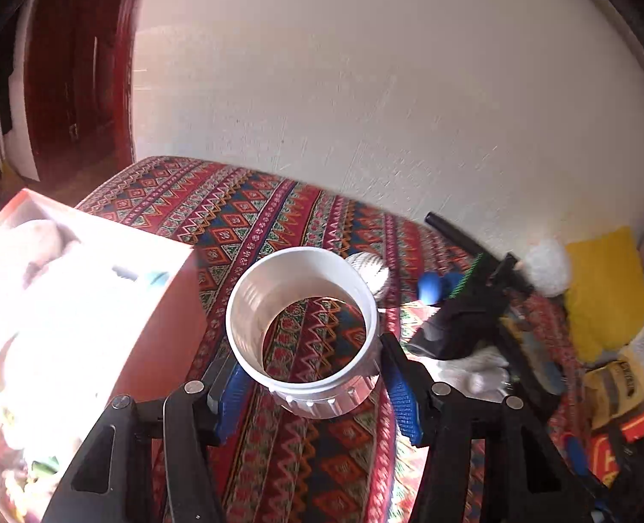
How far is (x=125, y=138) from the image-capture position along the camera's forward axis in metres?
0.566

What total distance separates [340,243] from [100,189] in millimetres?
476

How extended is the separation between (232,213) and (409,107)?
0.399 metres

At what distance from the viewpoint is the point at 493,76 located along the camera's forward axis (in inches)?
13.55

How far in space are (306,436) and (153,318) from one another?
0.571 ft

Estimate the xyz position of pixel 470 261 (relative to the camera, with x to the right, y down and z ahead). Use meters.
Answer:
(0.321, -0.001, 0.508)

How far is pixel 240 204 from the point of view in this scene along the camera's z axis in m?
0.413

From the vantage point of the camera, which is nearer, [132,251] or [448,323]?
[132,251]

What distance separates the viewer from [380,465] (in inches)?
7.98

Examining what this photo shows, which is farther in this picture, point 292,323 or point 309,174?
point 309,174

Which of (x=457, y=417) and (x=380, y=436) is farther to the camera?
(x=380, y=436)

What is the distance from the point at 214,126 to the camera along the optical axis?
0.549 m

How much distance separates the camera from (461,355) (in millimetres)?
308

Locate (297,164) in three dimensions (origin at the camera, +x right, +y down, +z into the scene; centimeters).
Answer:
(-5.7, -22.8, 59.3)

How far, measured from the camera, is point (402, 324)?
1.108 ft

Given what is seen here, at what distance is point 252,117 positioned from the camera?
52.4 cm

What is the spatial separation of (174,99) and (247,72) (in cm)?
22.0

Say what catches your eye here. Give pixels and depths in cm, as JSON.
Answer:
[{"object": "patterned cloth", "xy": [315, 469], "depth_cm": 18.9}, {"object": "orange box", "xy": [161, 321], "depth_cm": 15.2}]
